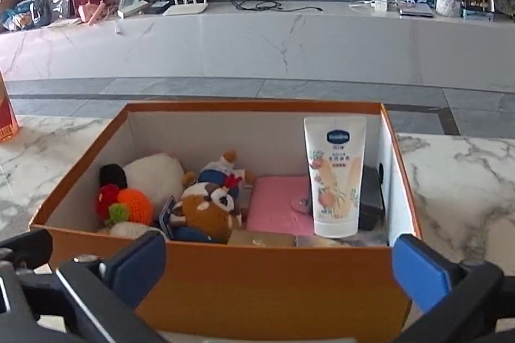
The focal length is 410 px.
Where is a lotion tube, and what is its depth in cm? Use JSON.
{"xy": [336, 177], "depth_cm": 37.7}
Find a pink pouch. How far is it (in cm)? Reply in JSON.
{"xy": [279, 210], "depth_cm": 43.3}
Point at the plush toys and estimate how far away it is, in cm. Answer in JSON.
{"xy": [178, 193], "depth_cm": 40.6}
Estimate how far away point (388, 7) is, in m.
1.70
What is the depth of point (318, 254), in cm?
25.1
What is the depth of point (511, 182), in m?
0.48
